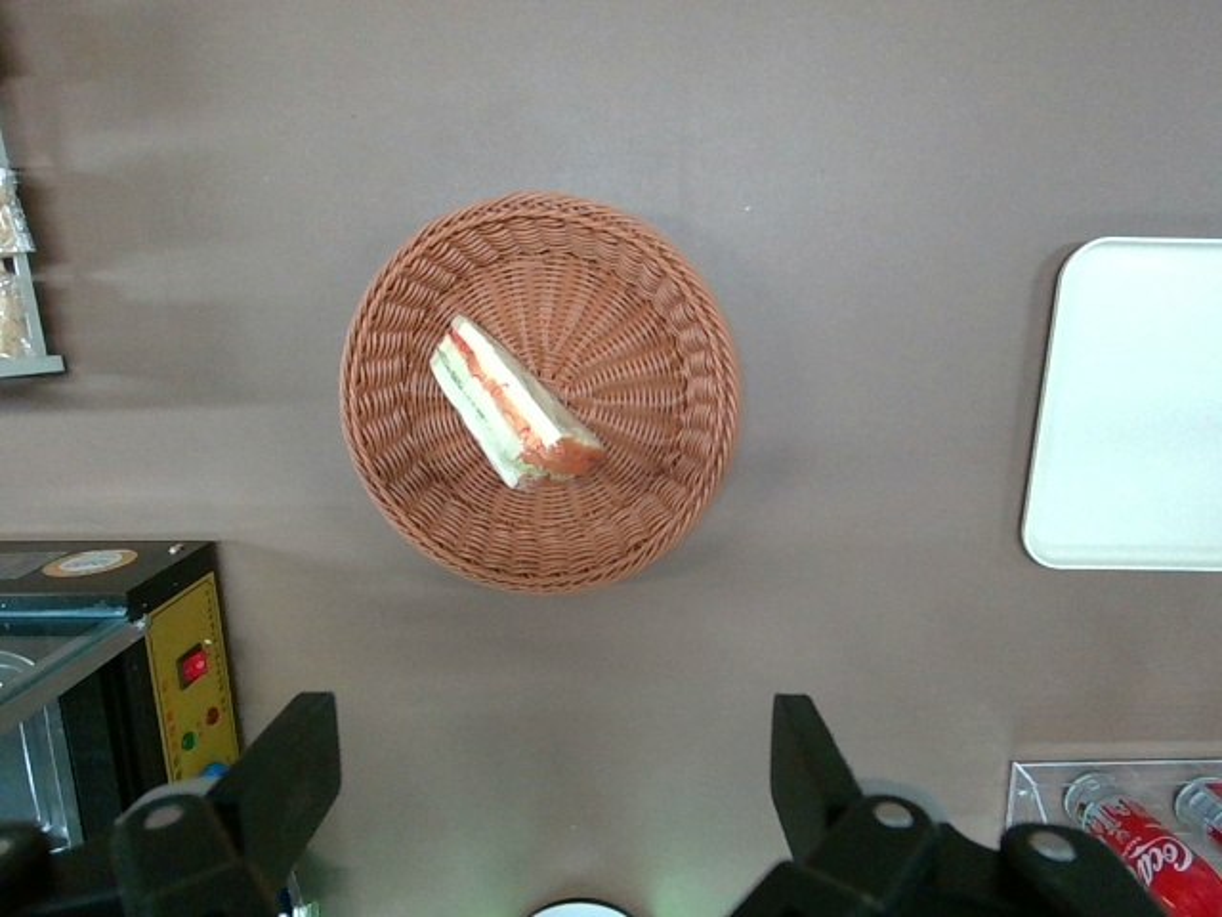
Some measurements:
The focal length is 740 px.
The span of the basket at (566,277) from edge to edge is 11in.
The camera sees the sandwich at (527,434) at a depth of 19in.
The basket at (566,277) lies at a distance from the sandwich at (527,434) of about 6in.
